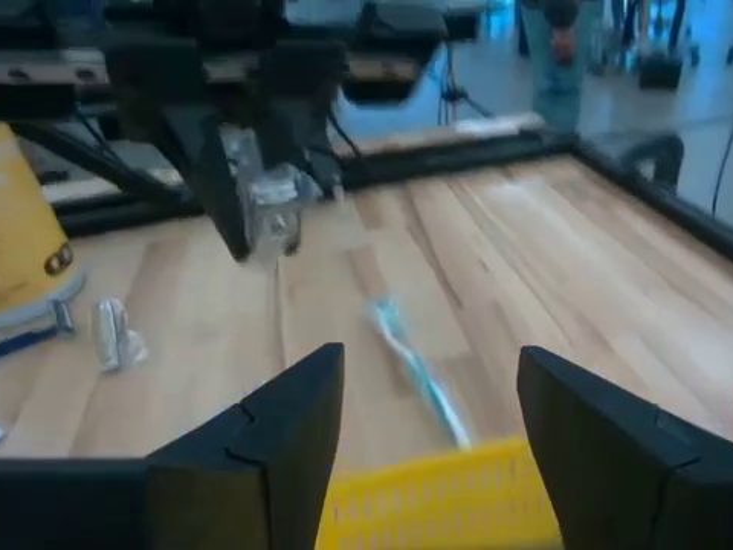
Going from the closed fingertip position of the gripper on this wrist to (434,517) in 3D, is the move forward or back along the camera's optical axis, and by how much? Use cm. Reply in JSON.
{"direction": "forward", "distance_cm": 12.5}

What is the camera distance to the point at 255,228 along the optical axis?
0.579 ft

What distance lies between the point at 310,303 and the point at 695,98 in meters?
4.038

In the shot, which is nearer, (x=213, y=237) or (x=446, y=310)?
(x=446, y=310)

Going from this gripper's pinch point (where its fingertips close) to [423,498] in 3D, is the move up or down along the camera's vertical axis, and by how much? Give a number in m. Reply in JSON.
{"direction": "down", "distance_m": 0.086}

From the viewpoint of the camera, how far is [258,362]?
0.373m

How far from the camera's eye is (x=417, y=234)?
1.664 ft

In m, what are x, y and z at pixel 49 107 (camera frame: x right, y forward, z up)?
(-0.125, 0.201, 0.066)

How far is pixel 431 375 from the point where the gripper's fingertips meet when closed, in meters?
0.238

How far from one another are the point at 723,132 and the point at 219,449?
3.648 metres

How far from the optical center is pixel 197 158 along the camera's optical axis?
0.180m

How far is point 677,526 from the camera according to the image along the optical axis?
6.1 centimetres

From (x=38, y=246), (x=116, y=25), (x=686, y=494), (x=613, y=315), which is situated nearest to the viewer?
(x=686, y=494)

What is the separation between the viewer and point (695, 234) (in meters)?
0.445

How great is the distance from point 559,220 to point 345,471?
1.135 feet

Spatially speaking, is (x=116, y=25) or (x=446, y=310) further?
(x=446, y=310)

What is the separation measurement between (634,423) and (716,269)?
1.396 ft

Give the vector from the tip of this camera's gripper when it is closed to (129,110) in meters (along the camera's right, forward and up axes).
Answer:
(-0.106, 0.081, 0.080)

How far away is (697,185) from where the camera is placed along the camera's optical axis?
7.637ft

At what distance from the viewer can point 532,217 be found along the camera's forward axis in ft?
1.675

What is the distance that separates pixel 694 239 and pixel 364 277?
312mm

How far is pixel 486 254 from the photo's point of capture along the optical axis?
46.1 centimetres

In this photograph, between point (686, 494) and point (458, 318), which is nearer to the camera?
point (686, 494)

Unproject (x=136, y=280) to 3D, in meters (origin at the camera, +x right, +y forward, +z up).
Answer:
(-0.221, 0.490, -0.005)

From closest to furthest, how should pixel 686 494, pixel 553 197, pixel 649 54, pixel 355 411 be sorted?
pixel 686 494, pixel 355 411, pixel 553 197, pixel 649 54

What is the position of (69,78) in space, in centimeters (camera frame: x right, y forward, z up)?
(-11.0, 18.8, 7.3)

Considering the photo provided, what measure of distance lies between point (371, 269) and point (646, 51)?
4.332m
